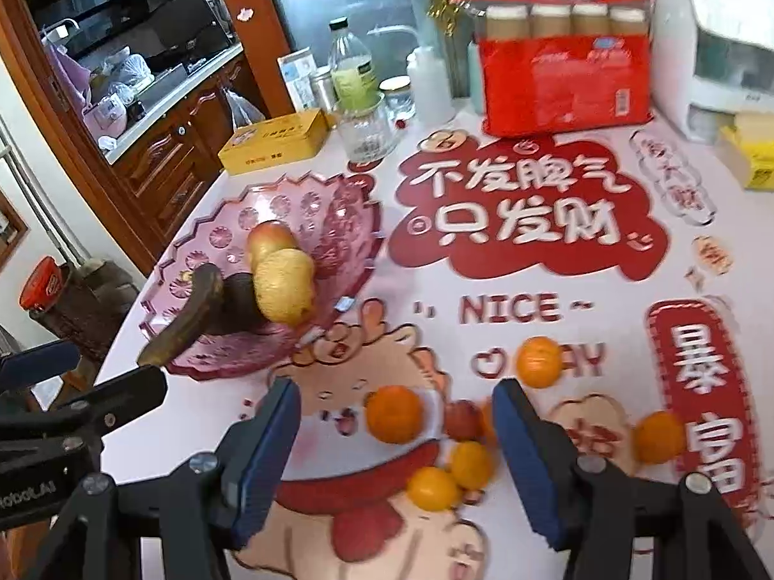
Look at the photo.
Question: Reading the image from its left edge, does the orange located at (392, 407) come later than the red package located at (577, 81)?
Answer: No

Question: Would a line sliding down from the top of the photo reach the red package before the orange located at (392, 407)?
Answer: Yes

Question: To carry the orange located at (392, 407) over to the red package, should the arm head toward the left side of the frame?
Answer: No

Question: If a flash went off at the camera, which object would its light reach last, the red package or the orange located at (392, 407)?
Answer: The red package

